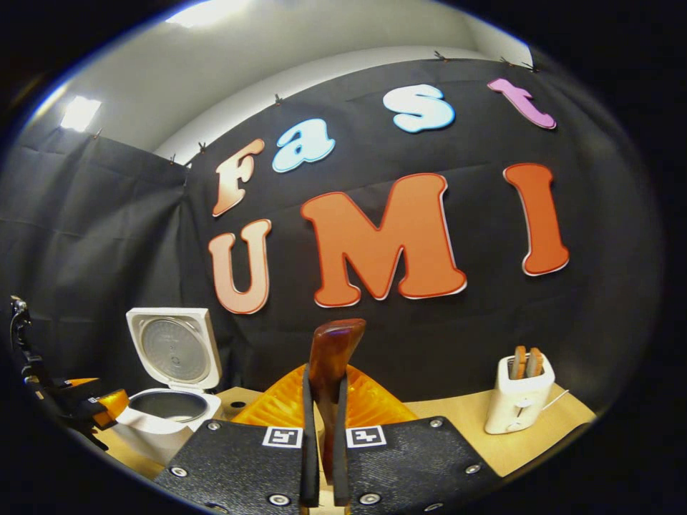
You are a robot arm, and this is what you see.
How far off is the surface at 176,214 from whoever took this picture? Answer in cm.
It's 103.5 centimeters away.
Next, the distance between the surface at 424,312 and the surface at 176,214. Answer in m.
Around 1.331 meters, point to point.
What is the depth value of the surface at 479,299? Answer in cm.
Approximately 50.3 centimeters.
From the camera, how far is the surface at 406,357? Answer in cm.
That's 56.1 centimeters.
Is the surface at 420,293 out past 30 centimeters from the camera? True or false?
true
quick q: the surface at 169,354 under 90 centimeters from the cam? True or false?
true
